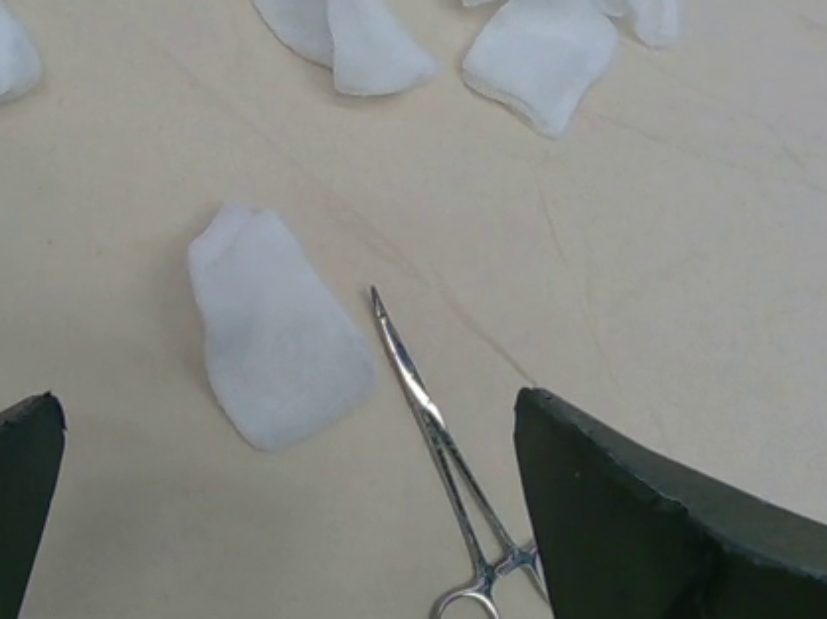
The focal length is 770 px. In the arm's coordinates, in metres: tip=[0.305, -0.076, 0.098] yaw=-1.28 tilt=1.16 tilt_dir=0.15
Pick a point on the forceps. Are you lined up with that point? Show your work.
Forceps: at (450, 489)
Going straight down, the gripper lands at: (210, 441)
Gap right in the image ≈ 0.078 m
Gap up in the image ≈ -0.013 m
Image right, in the arm's axes = (cos(yaw), sin(yaw)) = (cos(-1.28), sin(-1.28)) = (0.287, -0.958)
Image up, in the arm's axes = (-sin(yaw), cos(yaw)) = (0.958, 0.287)
Move = gap right * image right + gap up * image up = 0.078 * (0.287, -0.958) + (-0.013) * (0.958, 0.287) = (0.010, -0.078) m
Goal = tip + move = (0.305, -0.076) + (0.010, -0.078) = (0.315, -0.154) m
Distance to move = sqrt(0.010^2 + (-0.078)^2) = 0.079 m
Lined up (within 0.02 m)? 0.079 >= 0.02, so no
